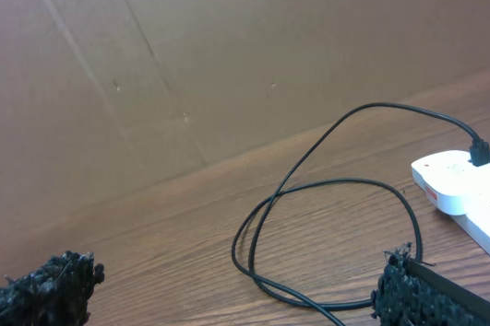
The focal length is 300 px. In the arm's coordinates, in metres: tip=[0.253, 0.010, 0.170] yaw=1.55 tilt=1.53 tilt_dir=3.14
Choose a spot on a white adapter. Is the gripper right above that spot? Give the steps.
White adapter: pixel (479, 193)
Going straight down, the gripper lands: below the picture
Offset right in the picture ≈ 0.165 m
Offset up in the picture ≈ 0.147 m
Picture right, in the arm's axes = (cos(yaw), sin(yaw)) = (cos(1.55), sin(1.55)) = (0.021, 1.000)
Picture up, in the arm's axes = (-sin(yaw), cos(yaw)) = (-1.000, 0.021)
Move = offset right · picture right + offset up · picture up = 0.165 · (0.021, 1.000) + 0.147 · (-1.000, 0.021) = (-0.144, 0.168) m
Goal = tip + move = (0.253, 0.010) + (-0.144, 0.168) = (0.109, 0.178) m
Length of the move = √((-0.144)² + 0.168²) = 0.221 m
Lined up (within 0.02 m)? 0.221 ≥ 0.02, so no
